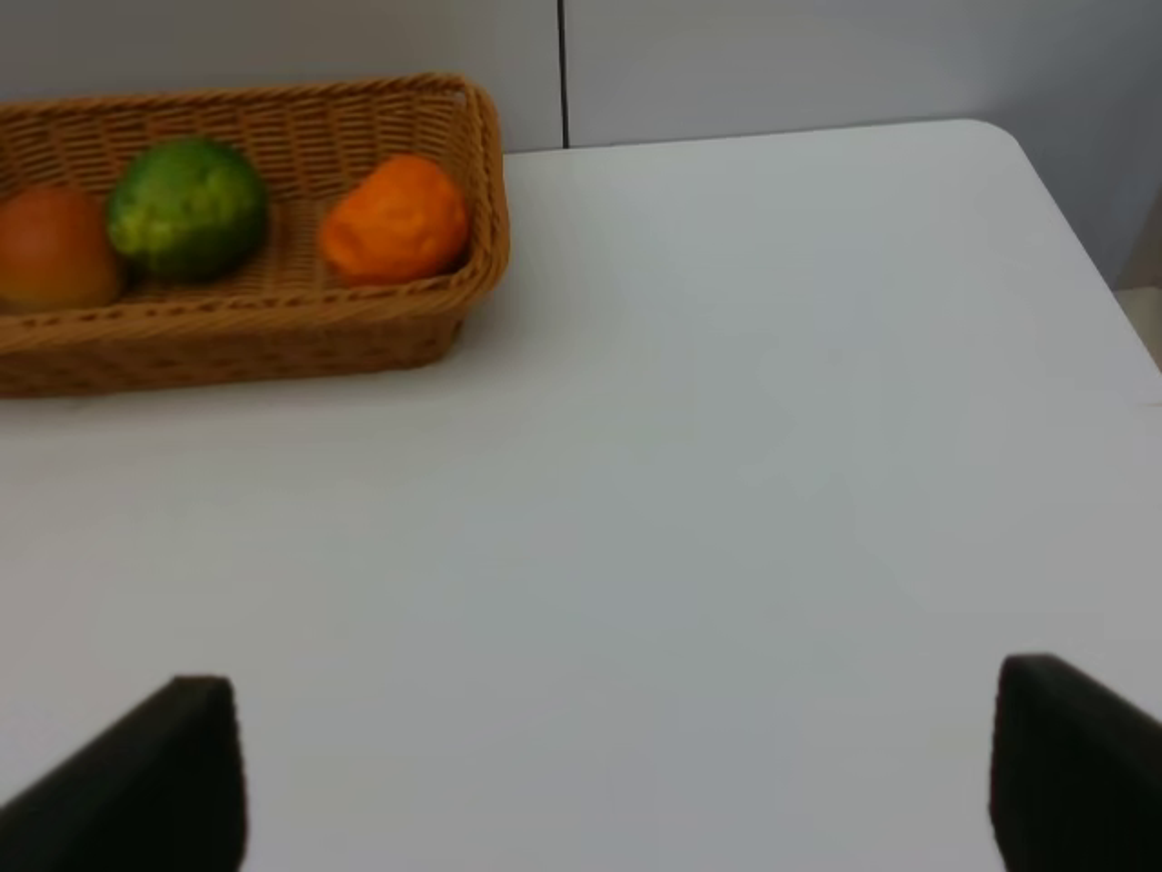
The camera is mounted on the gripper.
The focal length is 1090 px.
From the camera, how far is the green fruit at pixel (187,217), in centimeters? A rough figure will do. 55 cm, roughly.
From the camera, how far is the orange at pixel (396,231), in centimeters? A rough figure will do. 51 cm, roughly.
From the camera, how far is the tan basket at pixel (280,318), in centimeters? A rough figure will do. 49 cm, roughly.
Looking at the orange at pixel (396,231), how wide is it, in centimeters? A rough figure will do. Around 7 cm across.
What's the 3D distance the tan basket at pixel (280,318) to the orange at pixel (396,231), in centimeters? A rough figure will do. Looks like 7 cm.
